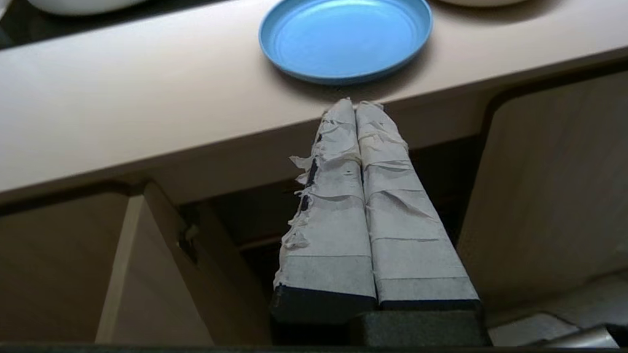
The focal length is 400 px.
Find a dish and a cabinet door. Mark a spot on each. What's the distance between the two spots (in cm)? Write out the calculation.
Dish: pixel (345, 29), depth: about 48.2 cm
Cabinet door: pixel (136, 276), depth: about 37.2 cm
Gap across the image: about 33.2 cm
Depth gap = 48.2 - 37.2 = 11.0 cm
Total distance = sqrt(gap across the image^2 + depth gap^2) = sqrt(33.2^2 + 11.0^2) = 35.0 cm
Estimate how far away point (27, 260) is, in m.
0.476
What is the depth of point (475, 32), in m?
0.450
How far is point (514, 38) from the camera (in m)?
0.435
